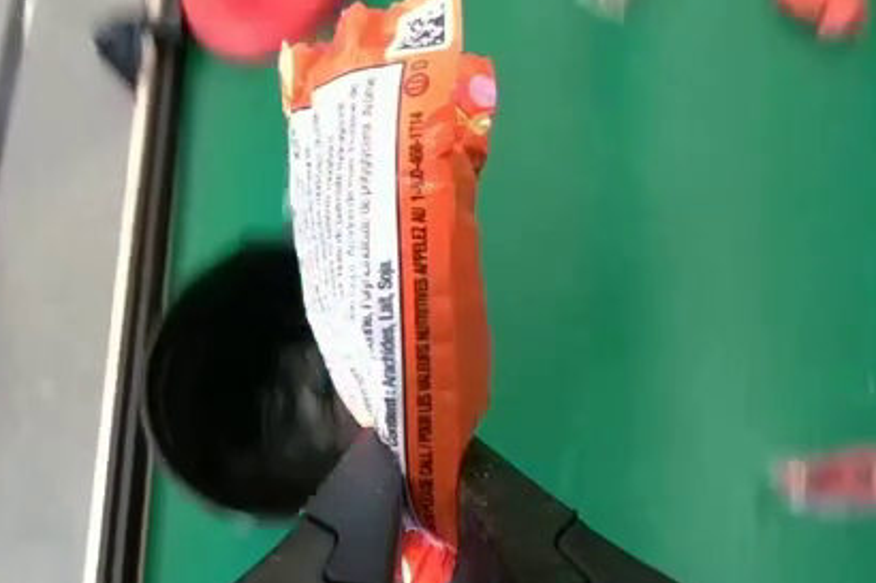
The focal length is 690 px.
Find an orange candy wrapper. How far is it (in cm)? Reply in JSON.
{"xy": [389, 97], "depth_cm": 8.5}
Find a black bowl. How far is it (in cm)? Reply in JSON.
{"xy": [253, 428], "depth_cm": 44.0}
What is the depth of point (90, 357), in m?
1.502
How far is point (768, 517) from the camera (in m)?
0.361
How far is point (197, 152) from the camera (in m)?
0.533
